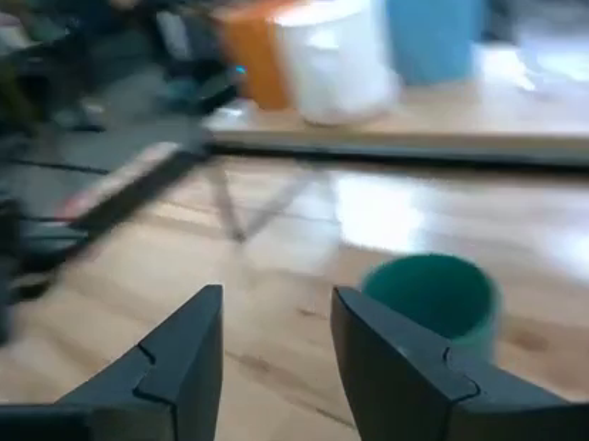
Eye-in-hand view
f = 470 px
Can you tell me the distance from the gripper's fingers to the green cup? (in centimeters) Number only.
21.8
